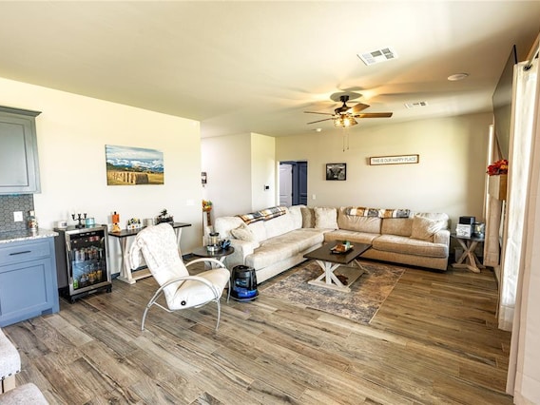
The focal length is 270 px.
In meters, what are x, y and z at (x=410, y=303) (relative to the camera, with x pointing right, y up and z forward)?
(1.69, -1.22, 3.21)

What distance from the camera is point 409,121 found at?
17.7ft

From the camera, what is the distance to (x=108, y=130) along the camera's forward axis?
421cm

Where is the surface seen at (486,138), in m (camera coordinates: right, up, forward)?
(3.89, 1.15, 4.74)

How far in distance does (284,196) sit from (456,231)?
5067 mm

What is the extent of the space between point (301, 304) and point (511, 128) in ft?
8.85

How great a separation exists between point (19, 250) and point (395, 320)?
4.03 m

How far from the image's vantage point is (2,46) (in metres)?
2.50

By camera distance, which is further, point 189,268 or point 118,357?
point 189,268

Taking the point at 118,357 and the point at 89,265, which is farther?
the point at 89,265

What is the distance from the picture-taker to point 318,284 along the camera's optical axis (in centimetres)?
381

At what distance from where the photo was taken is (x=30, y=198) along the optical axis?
11.4 ft

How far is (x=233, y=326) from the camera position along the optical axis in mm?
2819

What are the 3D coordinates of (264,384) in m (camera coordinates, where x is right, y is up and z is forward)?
(-0.03, -1.34, 2.02)

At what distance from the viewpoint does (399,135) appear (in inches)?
219

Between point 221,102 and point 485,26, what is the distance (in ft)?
10.4

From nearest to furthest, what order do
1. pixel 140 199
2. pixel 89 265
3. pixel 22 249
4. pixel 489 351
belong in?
pixel 489 351
pixel 22 249
pixel 89 265
pixel 140 199

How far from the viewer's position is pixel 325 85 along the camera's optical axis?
3.37 m

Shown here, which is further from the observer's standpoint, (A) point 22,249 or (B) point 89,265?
(B) point 89,265

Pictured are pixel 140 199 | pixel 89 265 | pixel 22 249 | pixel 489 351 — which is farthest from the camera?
pixel 140 199

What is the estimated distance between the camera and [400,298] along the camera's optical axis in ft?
11.0

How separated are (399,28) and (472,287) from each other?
3442 millimetres

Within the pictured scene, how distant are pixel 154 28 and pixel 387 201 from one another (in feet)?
17.1
